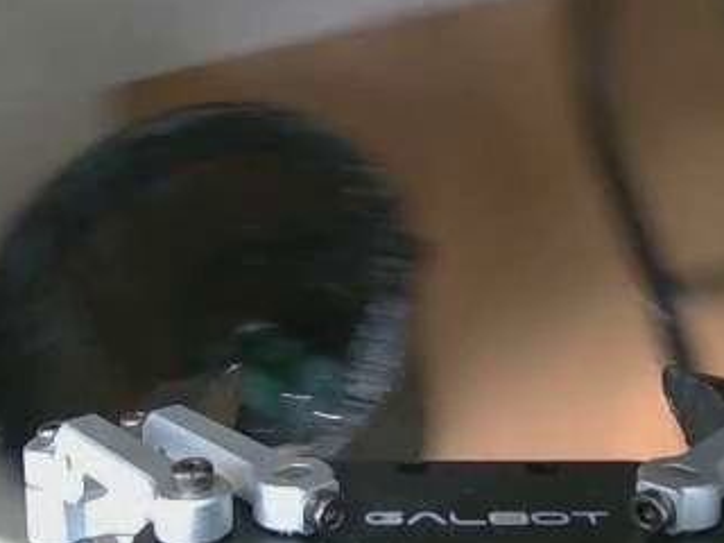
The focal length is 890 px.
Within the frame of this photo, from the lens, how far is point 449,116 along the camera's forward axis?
0.94 metres

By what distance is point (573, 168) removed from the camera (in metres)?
0.89

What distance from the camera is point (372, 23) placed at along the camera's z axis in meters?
0.99

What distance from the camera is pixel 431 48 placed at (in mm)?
970

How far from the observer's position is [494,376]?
811 mm

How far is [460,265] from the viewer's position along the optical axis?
86.1 centimetres

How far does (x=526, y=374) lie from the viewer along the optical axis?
2.654 ft

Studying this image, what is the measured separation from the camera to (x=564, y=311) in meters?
0.84

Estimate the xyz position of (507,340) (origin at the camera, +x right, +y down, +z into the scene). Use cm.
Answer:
(13.6, 6.3, 82.5)

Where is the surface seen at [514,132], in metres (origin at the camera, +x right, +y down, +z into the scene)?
(0.161, -0.146, 0.915)

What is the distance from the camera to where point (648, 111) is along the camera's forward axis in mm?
901
